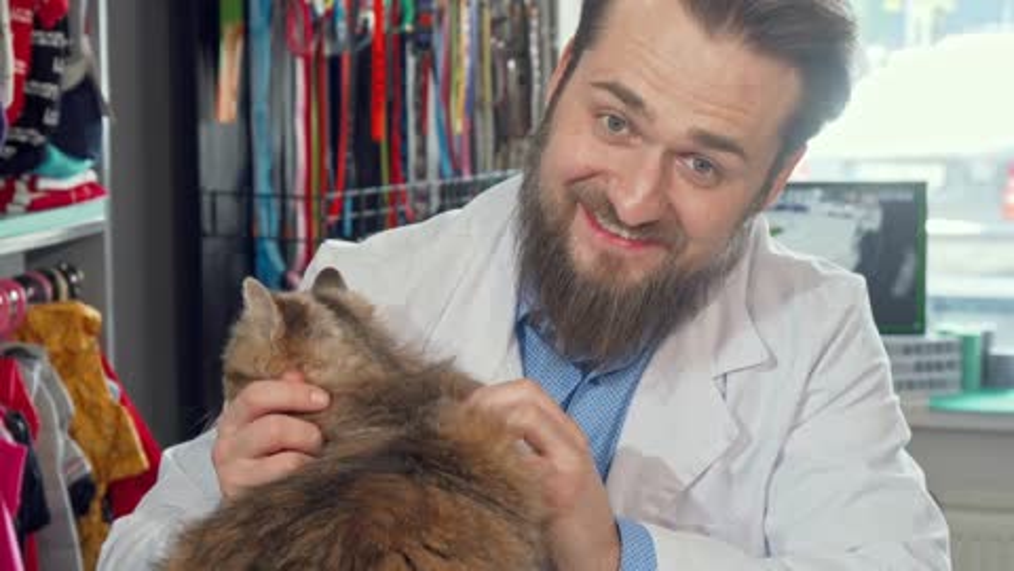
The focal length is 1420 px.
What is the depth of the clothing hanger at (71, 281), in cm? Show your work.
Edge pixels: (68, 262), (68, 300)
True size ≈ 7.0 cm
Size in pixels = 300 - 262 = 38 px
Distance = focal length * true size / size in pixels = 1420 * 7.0 / 38 = 261.6 cm
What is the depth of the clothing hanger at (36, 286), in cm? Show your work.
Edge pixels: (27, 271), (45, 302)
True size ≈ 6.4 cm
Size in pixels = sqrt((45 - 27)^2 + (302 - 271)^2) = 36 px
Distance = focal length * true size / size in pixels = 1420 * 6.4 / 36 = 252.4 cm
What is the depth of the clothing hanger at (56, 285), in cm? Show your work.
Edge pixels: (56, 264), (56, 301)
True size ≈ 6.7 cm
Size in pixels = 301 - 264 = 37 px
Distance = focal length * true size / size in pixels = 1420 * 6.7 / 37 = 257.1 cm
